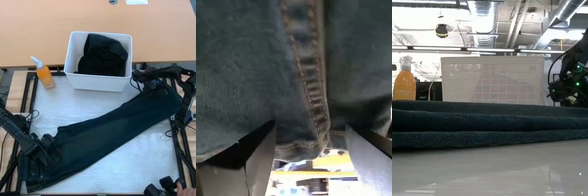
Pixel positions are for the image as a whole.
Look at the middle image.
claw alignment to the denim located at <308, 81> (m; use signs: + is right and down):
[-0.003, -0.035]
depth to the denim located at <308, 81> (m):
0.079
